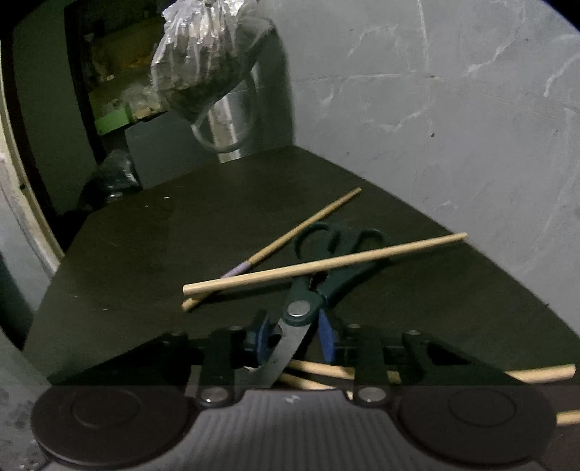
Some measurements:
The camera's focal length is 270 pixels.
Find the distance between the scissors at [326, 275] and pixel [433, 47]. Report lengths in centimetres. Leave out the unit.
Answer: 22.0
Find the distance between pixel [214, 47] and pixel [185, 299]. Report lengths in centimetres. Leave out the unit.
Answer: 41.1
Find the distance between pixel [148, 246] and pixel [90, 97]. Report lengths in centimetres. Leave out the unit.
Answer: 190.0
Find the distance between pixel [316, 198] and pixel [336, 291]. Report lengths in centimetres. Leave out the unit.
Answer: 16.3
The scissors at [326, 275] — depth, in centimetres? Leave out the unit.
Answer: 20.1
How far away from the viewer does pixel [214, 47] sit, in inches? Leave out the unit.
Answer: 13.5
